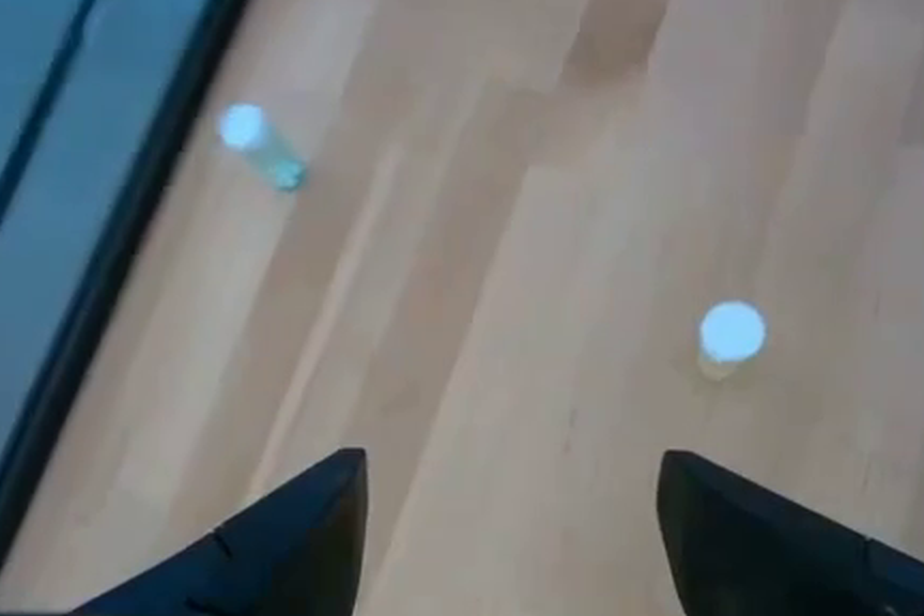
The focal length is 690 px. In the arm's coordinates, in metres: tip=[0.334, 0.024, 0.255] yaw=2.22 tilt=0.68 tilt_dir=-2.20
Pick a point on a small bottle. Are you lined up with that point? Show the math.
Small bottle: at (251, 137)
Where the gripper would land, going straight down: (586, 559)
Offset right in the picture ≈ -0.172 m
Offset up in the picture ≈ 0.231 m
Picture right, in the arm's axes = (cos(yaw), sin(yaw)) = (cos(2.22), sin(2.22)) = (-0.605, 0.797)
Picture up, in the arm's axes = (-sin(yaw), cos(yaw)) = (-0.797, -0.605)
Move = offset right * picture right + offset up * picture up = -0.172 * (-0.605, 0.797) + 0.231 * (-0.797, -0.605) = (-0.080, -0.277) m
New position = tip + move = (0.334, 0.024) + (-0.080, -0.277) = (0.254, -0.253) m
Distance to move = sqrt((-0.080)^2 + (-0.277)^2) = 0.288 m
Lined up (within 0.02 m)? 0.288 >= 0.02, so no
